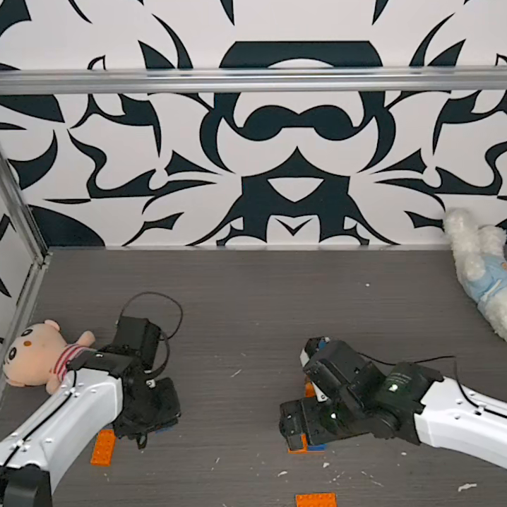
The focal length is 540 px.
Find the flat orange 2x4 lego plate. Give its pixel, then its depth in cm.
(307, 503), 86.0 cm
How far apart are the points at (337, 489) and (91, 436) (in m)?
0.462
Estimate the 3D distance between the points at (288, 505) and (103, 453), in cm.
32.8
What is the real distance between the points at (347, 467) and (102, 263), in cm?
73.2
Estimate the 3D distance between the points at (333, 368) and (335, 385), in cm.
2.6
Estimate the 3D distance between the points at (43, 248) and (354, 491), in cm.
88.5
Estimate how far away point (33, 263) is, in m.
1.273
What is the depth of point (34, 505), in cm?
43.0
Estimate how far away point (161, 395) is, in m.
0.811
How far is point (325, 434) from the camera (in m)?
0.736
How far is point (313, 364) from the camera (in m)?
0.650
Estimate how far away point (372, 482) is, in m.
0.896
